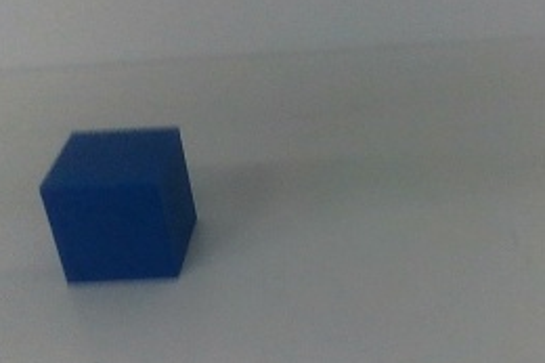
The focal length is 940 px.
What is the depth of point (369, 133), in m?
0.539
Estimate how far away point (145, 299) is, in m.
0.417
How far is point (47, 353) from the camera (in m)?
0.390
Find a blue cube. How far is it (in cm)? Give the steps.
Pixel: (120, 206)
Edges: (114, 130), (122, 279)
Size in pixels = √((122 - 114)² + (279 - 130)²) = 149 px
Real size ≈ 6.9 cm
Distance from the camera = focal length × real size / size in pixels = 940 × 6.9 / 149 = 43.5 cm
